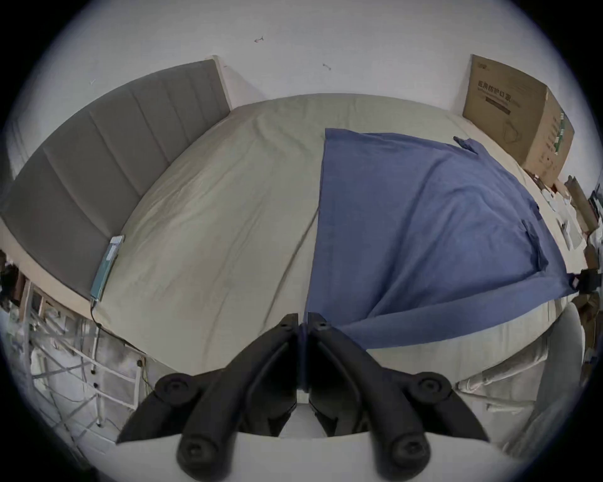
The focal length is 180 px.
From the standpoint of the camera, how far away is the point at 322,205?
25.0 centimetres

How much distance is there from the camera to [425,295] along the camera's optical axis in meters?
0.152

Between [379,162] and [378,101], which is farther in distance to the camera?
[378,101]

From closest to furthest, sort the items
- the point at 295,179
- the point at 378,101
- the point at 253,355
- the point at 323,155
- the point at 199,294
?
the point at 253,355, the point at 199,294, the point at 295,179, the point at 323,155, the point at 378,101

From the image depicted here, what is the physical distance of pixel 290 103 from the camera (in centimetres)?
66.6

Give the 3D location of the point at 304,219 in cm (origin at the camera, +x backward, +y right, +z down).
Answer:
(-24.1, 0.4, -3.1)

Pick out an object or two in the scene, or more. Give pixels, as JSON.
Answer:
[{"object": "slim blue-green case", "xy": [105, 265]}]

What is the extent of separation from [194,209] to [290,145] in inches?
9.94

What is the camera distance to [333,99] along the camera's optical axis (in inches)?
25.78

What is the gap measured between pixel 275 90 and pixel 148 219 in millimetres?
966

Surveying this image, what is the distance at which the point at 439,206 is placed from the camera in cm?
22.5

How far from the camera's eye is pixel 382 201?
24.3cm

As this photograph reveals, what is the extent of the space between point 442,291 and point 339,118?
1.799 ft

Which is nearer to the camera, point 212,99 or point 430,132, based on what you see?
point 430,132

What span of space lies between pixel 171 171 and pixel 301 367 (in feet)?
1.937

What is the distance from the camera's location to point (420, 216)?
0.220 m

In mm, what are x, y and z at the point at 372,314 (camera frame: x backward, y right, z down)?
(-155, 69, 70)

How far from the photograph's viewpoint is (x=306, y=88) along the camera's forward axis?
0.760m
